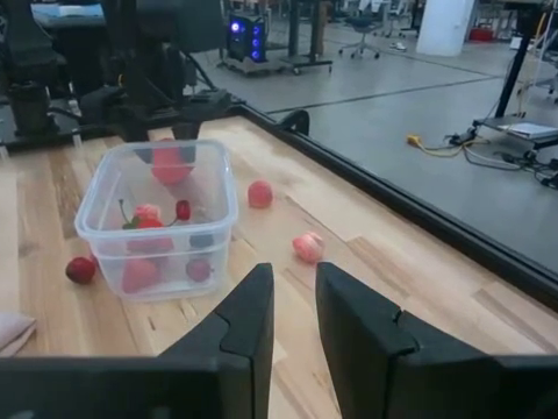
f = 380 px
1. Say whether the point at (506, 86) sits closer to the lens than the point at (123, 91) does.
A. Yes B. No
B. No
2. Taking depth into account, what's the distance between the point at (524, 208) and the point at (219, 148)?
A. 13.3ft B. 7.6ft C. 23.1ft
B. 7.6ft
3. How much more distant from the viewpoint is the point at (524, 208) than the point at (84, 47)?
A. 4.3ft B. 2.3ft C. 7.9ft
A. 4.3ft
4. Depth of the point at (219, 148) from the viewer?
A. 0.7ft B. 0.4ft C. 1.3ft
C. 1.3ft
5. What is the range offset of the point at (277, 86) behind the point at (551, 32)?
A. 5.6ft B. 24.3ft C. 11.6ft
A. 5.6ft
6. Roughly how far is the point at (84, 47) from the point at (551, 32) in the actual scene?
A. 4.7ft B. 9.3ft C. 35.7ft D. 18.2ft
B. 9.3ft
